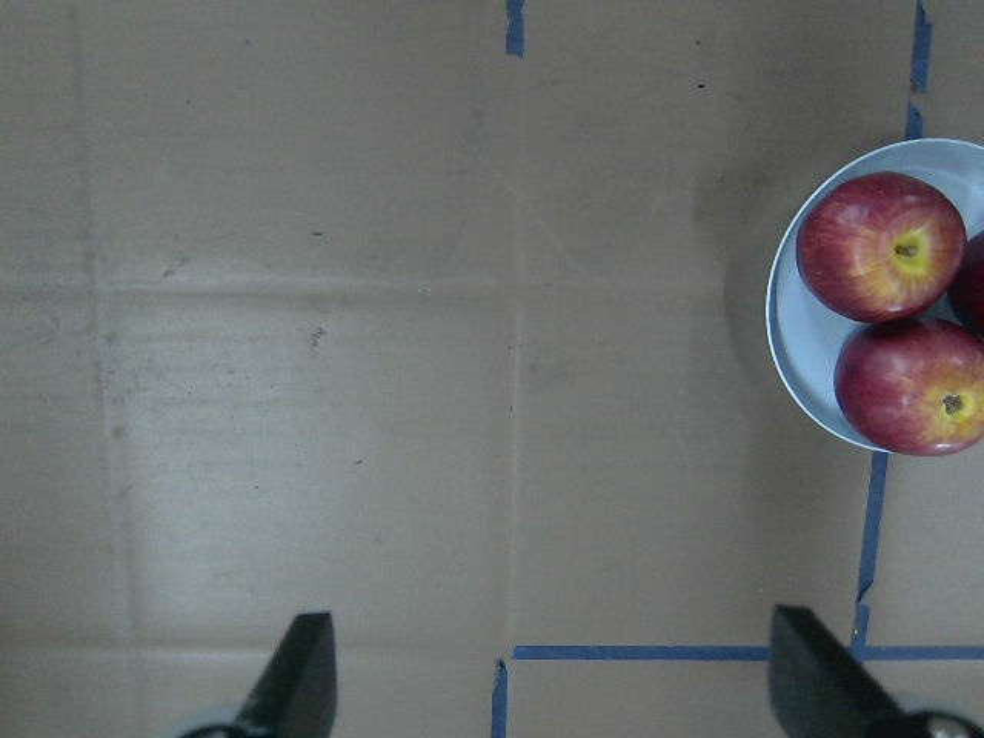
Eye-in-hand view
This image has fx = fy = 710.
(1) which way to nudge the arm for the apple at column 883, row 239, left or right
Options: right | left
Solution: right
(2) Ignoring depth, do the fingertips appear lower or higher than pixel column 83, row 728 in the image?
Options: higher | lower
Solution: higher
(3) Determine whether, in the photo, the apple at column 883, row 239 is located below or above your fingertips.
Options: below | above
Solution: above
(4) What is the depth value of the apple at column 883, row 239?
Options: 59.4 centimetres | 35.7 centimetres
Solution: 35.7 centimetres
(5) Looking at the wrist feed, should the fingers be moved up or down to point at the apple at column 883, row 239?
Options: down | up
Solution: up
